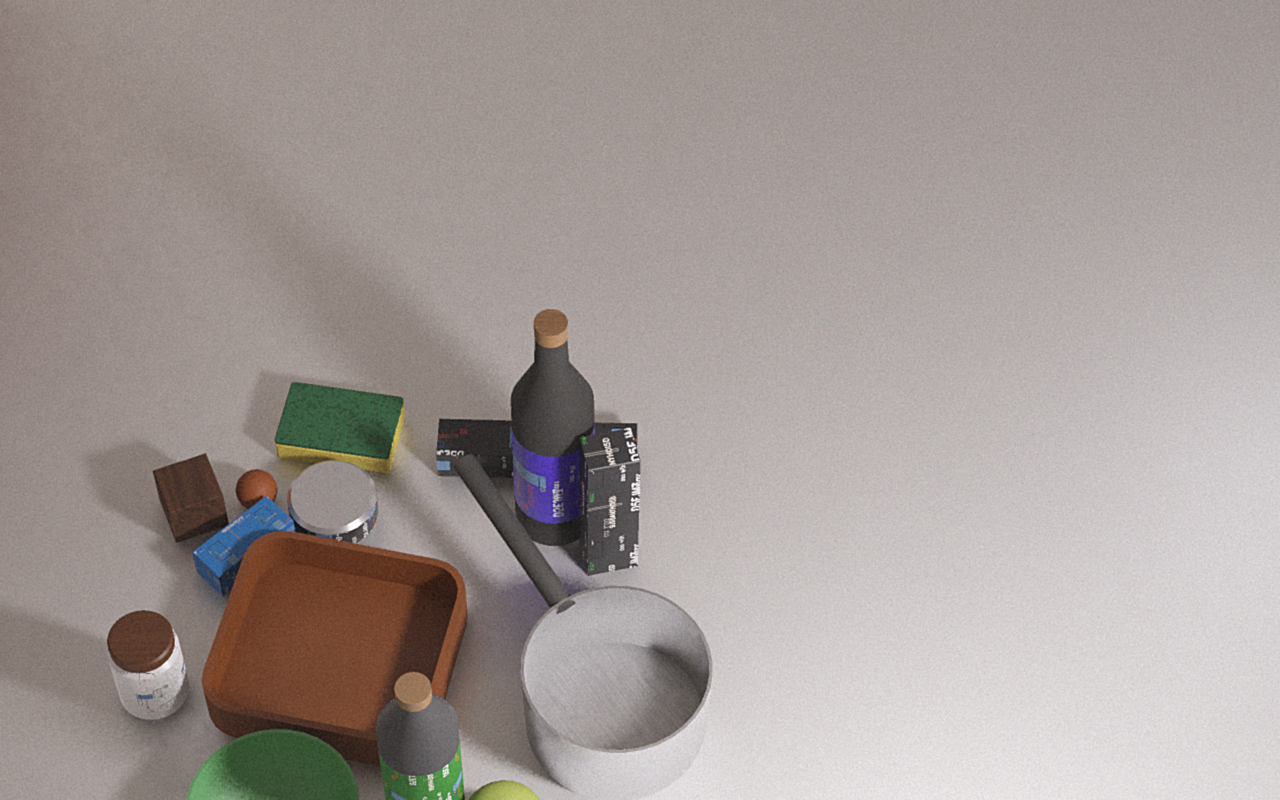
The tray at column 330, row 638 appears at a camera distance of 2.40m.
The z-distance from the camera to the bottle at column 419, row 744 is 2.14m.
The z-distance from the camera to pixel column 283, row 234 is 2.68m.
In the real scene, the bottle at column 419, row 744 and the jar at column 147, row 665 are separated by 0.28m, point to point.
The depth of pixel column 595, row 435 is 2.32m.
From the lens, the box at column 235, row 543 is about 2.42m away.
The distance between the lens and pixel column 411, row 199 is 2.71m.
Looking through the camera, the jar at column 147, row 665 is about 2.27m away.
